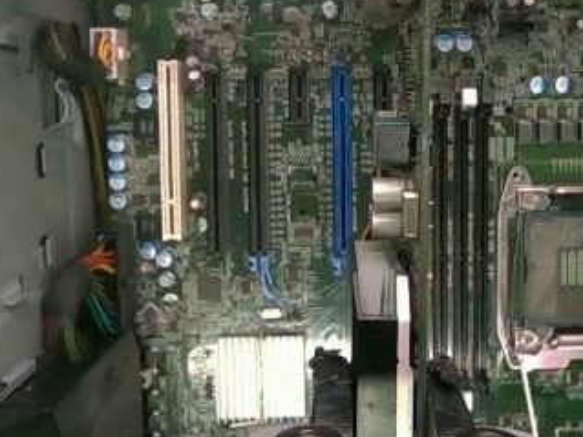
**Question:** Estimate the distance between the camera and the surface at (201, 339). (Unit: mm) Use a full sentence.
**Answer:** The surface at (201, 339) has a depth from the camera of 370 millimetres.

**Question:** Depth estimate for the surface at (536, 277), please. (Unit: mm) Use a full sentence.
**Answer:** The surface at (536, 277) is at a depth of 355 millimetres.

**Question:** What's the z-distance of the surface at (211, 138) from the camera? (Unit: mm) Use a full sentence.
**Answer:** From the lens, the surface at (211, 138) is about 354 millimetres away.

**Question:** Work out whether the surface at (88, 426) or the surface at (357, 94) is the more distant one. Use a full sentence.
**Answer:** Comparing the surface at (357, 94) and the surface at (88, 426), the more distant object is the surface at (357, 94).

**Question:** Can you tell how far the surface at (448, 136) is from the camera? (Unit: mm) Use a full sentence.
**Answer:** The surface at (448, 136) lies at roughly 347 millimetres from the camera.

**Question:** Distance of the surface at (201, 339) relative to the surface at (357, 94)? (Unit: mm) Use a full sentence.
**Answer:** The vector from the surface at (357, 94) to the surface at (201, 339) has a length of 144 millimetres.

